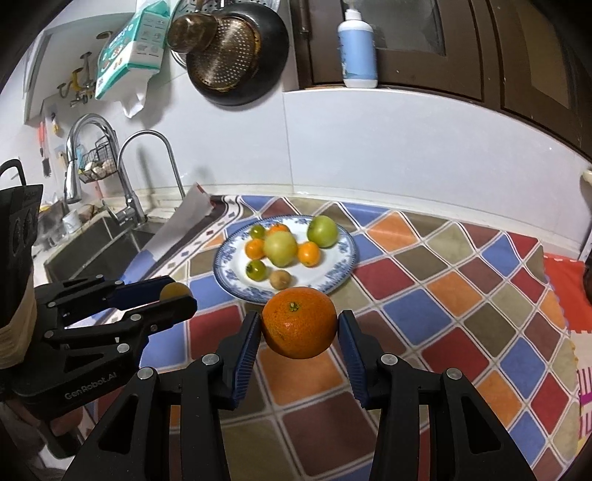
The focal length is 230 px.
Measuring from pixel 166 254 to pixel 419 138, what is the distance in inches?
19.87

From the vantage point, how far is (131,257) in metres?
0.45

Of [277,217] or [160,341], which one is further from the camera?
[277,217]

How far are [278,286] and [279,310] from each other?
0.582 ft

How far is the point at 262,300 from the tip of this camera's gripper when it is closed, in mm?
149

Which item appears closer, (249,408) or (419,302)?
(249,408)

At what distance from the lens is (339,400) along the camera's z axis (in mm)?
176

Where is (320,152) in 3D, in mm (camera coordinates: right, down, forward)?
(38, -182, 380)

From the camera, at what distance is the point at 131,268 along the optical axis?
371 millimetres

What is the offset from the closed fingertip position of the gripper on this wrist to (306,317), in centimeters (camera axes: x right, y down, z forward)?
(0.2, -0.7, -2.3)

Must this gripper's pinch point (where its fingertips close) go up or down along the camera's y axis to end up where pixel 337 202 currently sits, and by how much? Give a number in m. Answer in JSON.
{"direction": "up", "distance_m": 0.130}

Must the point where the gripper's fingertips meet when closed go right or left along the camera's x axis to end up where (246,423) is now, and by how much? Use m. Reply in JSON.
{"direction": "left", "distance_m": 0.049}

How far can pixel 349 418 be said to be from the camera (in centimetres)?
16.1

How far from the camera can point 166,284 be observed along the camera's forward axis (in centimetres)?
16.0

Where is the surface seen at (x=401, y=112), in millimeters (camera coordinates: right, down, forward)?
(161, -225, 283)

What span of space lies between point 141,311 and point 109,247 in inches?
24.52

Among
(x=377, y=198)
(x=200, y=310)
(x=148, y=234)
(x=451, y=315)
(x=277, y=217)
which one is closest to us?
(x=451, y=315)

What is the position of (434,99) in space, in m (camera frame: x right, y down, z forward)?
(0.209, -0.240, 0.247)

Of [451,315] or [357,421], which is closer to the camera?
[357,421]

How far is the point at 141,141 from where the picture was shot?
508mm

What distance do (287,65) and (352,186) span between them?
0.27 m

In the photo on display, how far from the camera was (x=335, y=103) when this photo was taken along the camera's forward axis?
31.4 cm

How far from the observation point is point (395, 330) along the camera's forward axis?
0.23 m

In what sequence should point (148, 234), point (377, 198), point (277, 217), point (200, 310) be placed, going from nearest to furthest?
point (200, 310) → point (377, 198) → point (277, 217) → point (148, 234)

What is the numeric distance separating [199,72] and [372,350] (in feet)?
1.60

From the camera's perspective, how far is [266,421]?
16.4 centimetres

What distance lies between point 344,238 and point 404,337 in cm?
18.7
